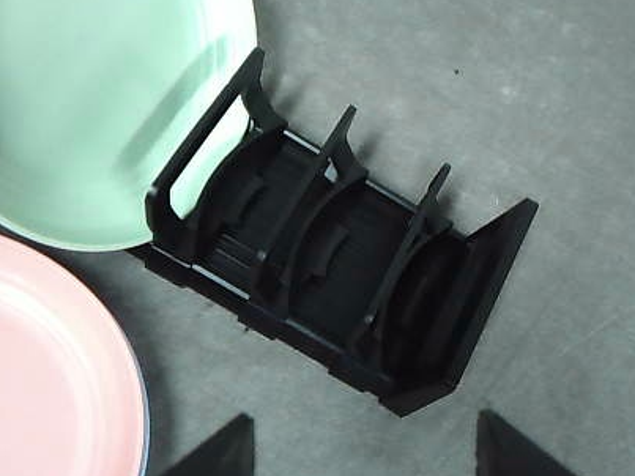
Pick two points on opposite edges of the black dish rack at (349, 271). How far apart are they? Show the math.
True span ~ 17.1 cm
Edge pixels: (179, 149), (486, 319)
Span in pixels = sqrt((486 - 179)**2 + (319 - 149)**2) = 351 px
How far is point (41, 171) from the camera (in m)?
0.338
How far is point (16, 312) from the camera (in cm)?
35.2
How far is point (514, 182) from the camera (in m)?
0.480
